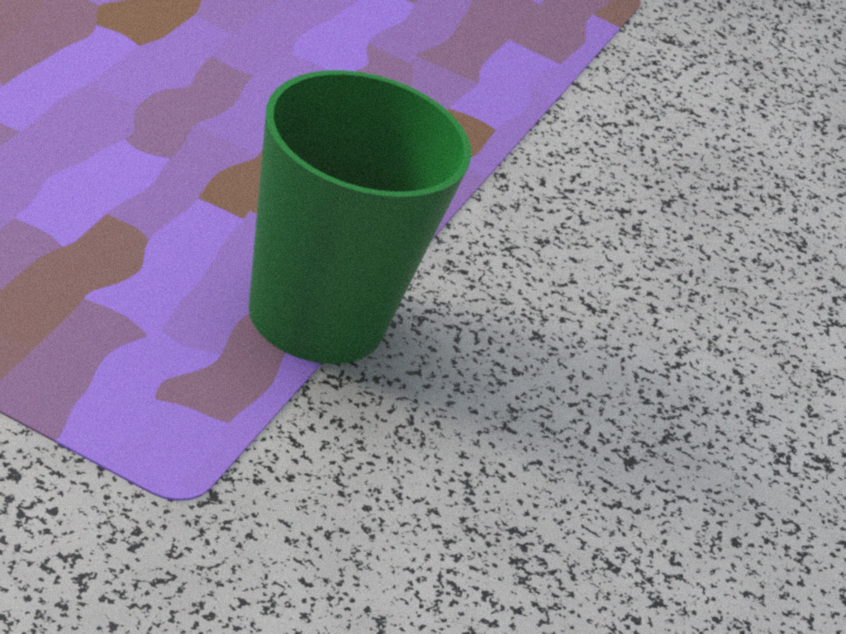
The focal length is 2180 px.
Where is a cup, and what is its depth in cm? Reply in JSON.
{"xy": [336, 229], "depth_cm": 82.5}
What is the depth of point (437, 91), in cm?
105.6
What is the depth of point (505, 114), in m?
1.05
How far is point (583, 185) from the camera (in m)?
1.03
